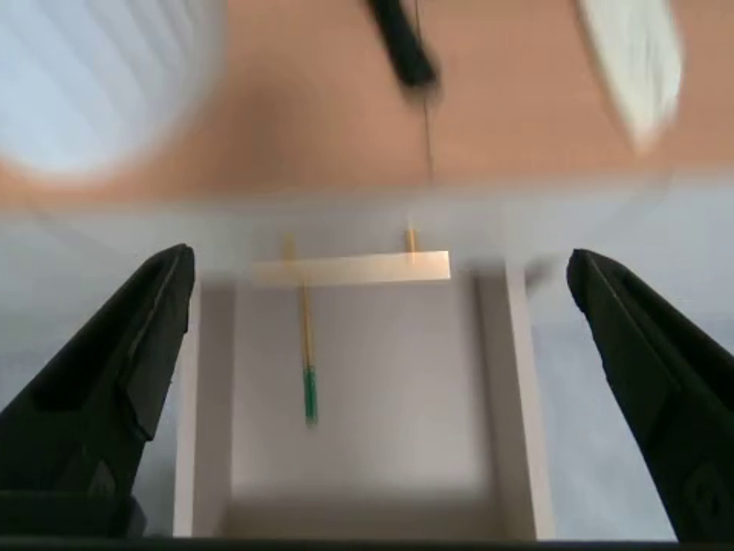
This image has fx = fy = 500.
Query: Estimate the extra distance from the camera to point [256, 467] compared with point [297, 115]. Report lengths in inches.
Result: roughly 13.2 inches
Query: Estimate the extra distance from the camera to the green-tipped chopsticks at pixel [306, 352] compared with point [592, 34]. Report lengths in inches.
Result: roughly 14.3 inches
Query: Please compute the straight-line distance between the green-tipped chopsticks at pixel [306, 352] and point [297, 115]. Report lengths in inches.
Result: roughly 16.2 inches
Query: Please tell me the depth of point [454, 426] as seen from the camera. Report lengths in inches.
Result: roughly 24.3 inches
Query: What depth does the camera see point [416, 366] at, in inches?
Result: roughly 25.0 inches
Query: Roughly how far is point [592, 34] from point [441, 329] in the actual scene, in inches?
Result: roughly 16.3 inches
